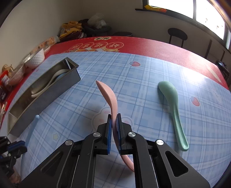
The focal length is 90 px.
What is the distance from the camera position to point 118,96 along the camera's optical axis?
16.7 cm

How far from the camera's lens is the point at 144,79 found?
0.19m

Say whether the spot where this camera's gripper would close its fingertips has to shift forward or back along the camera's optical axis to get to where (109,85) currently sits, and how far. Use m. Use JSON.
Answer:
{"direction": "forward", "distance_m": 0.058}

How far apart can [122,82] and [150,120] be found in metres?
0.10

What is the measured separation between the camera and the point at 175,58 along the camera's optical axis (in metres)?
0.24

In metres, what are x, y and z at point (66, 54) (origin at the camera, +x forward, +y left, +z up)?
(0.340, 0.221, 0.195)

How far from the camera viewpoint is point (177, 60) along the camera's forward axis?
23.3 cm

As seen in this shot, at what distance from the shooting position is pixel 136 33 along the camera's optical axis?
2.895 feet

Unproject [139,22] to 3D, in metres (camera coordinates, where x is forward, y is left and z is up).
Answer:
(0.757, -0.306, 0.865)

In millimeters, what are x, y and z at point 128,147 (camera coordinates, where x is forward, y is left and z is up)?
(68, -13, -44)

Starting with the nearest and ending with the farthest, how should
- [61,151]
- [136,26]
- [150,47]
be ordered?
[61,151], [150,47], [136,26]

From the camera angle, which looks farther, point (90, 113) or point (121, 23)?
point (121, 23)

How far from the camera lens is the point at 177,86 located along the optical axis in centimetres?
16.6

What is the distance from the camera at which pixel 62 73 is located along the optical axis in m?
0.20

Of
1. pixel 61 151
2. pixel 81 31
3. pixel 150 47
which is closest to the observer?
pixel 61 151

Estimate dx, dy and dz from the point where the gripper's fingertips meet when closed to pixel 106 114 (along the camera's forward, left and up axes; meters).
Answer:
(0.018, 0.014, 0.005)

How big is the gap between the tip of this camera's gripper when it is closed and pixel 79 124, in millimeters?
63

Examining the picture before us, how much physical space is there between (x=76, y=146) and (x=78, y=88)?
148 mm

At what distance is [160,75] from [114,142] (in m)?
0.18

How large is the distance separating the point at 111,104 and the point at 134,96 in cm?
6.7

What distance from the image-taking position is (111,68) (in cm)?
22.1

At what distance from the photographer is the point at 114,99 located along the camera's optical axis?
0.387ft

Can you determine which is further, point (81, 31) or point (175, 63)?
point (81, 31)

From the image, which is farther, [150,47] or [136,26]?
[136,26]

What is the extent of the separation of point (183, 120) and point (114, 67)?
200 mm

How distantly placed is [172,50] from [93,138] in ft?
1.34

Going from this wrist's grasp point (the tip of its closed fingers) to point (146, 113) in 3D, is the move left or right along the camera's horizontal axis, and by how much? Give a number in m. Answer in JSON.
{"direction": "right", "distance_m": 0.053}
